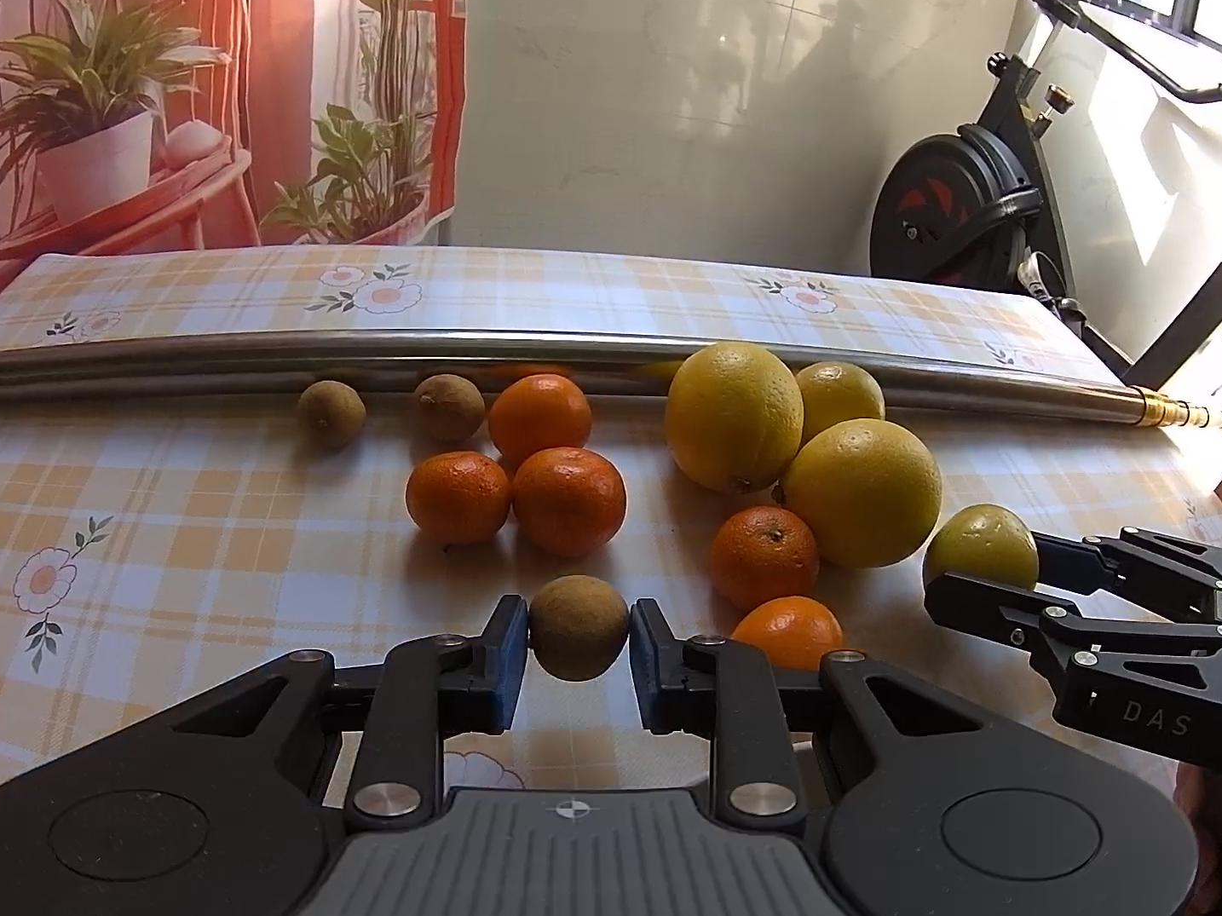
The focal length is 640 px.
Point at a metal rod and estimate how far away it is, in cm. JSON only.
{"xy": [243, 360], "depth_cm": 24.8}
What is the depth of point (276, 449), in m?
0.241
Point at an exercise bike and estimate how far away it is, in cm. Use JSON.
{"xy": [967, 210], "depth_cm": 96.9}
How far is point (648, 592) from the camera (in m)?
0.215
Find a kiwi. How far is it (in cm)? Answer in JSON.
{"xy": [579, 617], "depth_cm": 14.1}
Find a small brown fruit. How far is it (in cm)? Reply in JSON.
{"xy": [332, 413], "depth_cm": 23.3}
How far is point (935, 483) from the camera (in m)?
0.208
